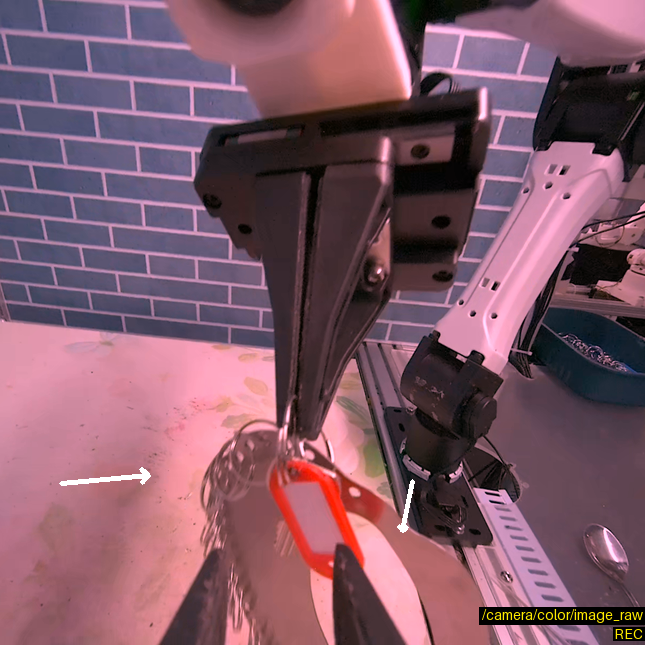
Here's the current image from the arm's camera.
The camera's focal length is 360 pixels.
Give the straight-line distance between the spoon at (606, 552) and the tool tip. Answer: Roughly 42.6 centimeters
